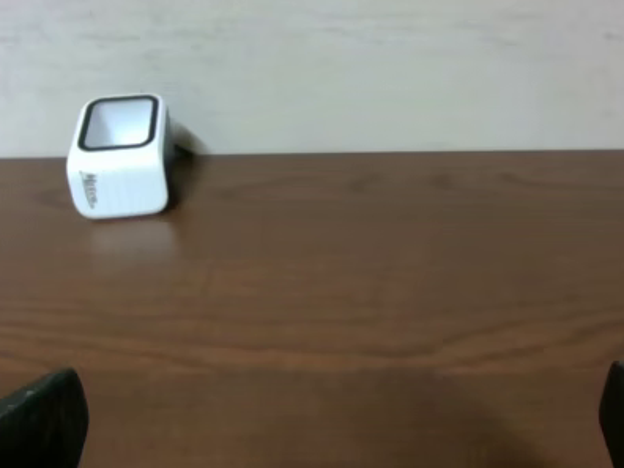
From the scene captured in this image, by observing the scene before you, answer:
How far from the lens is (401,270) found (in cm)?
41.1

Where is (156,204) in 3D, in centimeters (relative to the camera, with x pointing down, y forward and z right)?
(-2.9, 49.4, -14.7)

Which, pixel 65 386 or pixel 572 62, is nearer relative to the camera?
pixel 65 386

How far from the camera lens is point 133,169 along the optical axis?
47.0cm

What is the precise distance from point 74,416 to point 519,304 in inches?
13.26

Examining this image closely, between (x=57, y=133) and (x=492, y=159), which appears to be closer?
(x=492, y=159)

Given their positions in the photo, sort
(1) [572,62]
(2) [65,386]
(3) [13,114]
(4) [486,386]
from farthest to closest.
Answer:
(3) [13,114]
(1) [572,62]
(4) [486,386]
(2) [65,386]

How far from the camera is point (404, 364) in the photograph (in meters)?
0.325

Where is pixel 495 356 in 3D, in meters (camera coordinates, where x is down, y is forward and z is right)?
(0.079, 0.325, 0.119)

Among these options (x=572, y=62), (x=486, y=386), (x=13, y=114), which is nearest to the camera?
(x=486, y=386)

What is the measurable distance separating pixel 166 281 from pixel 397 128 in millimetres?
332

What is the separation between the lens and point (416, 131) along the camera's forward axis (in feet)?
1.981

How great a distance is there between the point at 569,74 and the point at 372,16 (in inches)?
9.12

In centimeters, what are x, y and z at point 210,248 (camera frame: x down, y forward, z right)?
(1.2, 45.4, -8.8)

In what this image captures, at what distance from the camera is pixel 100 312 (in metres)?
0.385

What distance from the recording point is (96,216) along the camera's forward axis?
49.6cm

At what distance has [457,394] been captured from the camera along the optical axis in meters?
0.301

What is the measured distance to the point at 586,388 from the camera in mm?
298

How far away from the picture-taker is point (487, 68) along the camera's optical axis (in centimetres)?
55.8

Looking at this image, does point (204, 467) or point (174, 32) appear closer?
point (204, 467)

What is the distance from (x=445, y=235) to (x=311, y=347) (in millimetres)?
176

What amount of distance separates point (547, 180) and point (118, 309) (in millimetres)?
435

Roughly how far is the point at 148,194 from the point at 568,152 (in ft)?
1.549
